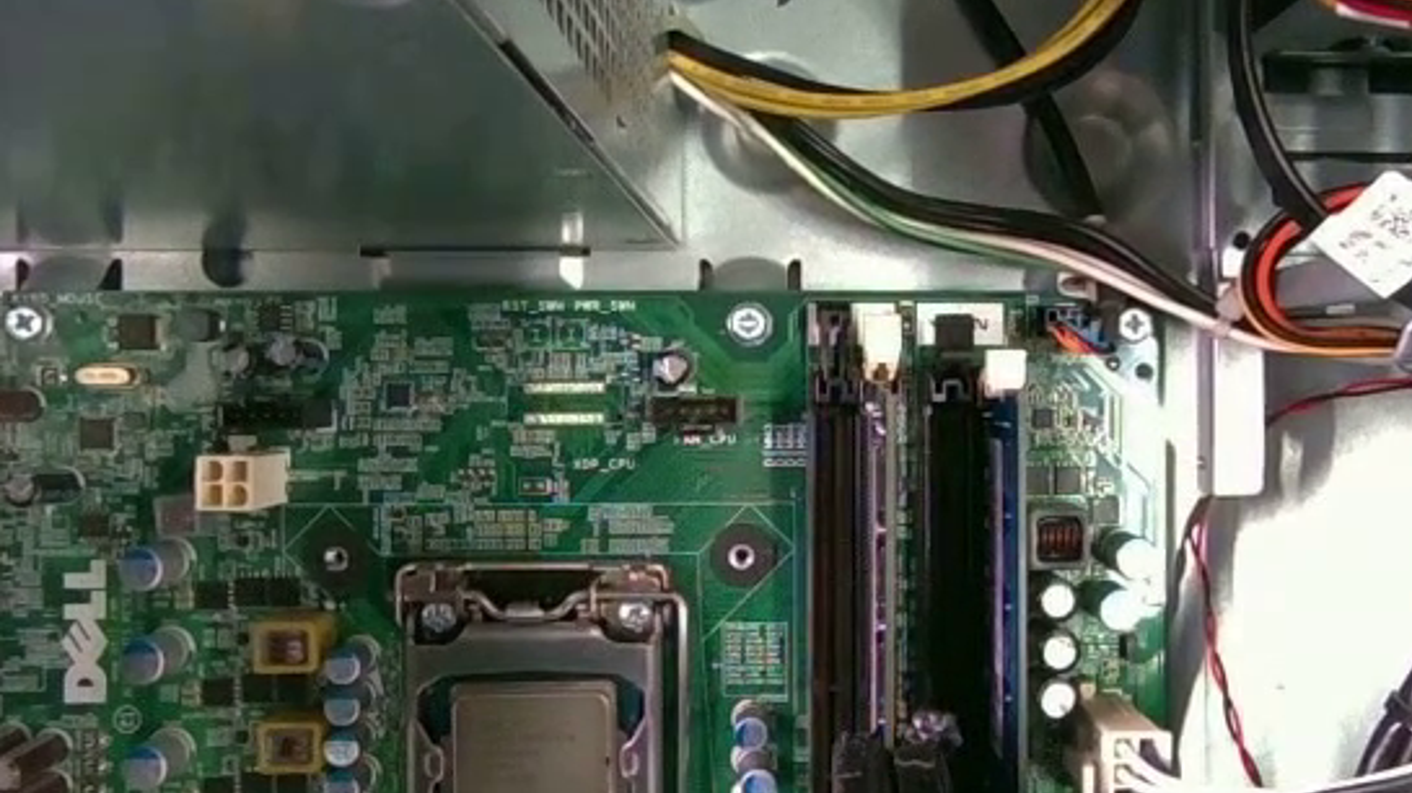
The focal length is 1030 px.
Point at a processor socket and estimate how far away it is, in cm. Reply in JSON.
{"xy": [532, 763], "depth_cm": 18.6}
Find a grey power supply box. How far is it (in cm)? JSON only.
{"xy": [260, 55], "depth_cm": 7.9}
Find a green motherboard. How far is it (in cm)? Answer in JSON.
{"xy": [597, 421], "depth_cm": 19.2}
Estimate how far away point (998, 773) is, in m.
0.179
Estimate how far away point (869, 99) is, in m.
0.163
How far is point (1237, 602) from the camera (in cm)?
21.1
